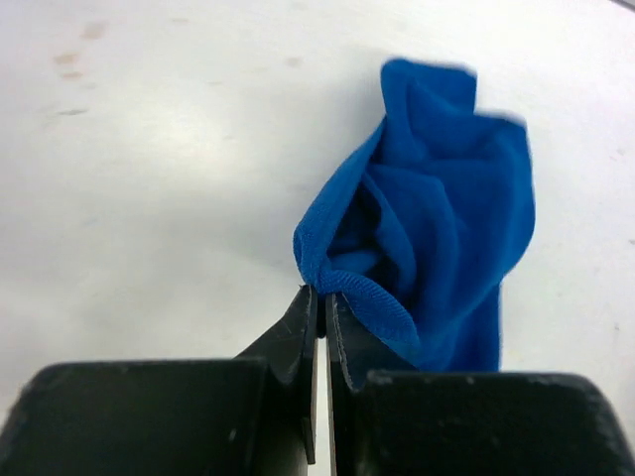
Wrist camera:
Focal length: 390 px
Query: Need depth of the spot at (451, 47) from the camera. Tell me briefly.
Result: The spot at (451, 47) has a depth from the camera of 325 millimeters.
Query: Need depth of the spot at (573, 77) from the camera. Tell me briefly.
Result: The spot at (573, 77) has a depth from the camera of 336 millimeters.
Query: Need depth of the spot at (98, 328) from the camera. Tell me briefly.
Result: The spot at (98, 328) has a depth from the camera of 322 millimeters.
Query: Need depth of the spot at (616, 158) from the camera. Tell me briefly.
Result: The spot at (616, 158) has a depth from the camera of 345 millimeters.
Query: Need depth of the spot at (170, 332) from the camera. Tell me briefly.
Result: The spot at (170, 332) has a depth from the camera of 327 millimeters.
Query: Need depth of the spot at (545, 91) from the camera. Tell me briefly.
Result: The spot at (545, 91) has a depth from the camera of 335 millimeters.
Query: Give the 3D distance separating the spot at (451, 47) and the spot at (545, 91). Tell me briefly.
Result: The distance of the spot at (451, 47) from the spot at (545, 91) is about 91 millimeters.
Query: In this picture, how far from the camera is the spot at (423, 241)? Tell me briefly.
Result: The distance between the lens and the spot at (423, 241) is 259 millimeters.
